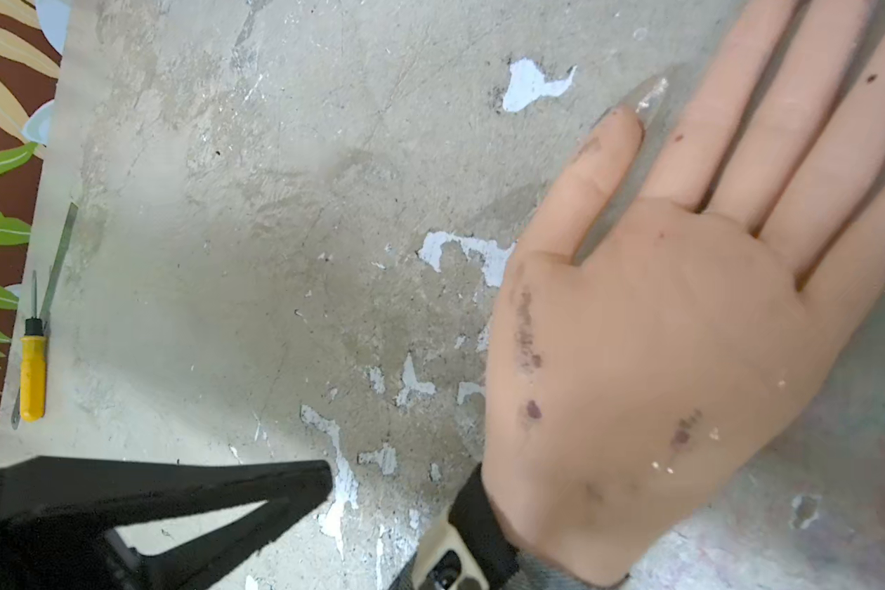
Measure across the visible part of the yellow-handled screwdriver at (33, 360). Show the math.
Real size: about 14.6 cm
Opposite edges: (31, 421), (36, 274)
Apparent size = sqrt((36 - 31)^2 + (421 - 274)^2) = 147 px
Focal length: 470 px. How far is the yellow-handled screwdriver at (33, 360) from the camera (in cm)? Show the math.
Depth = focal length * real size / apparent size = 470 * 14.6 / 147 = 46.7 cm
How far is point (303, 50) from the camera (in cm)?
28.1
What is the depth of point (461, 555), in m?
0.14
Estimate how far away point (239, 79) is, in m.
0.32
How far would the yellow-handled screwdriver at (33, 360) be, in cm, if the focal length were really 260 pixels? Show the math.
Depth = focal length * real size / apparent size = 260 * 14.6 / 147 = 25.8 cm
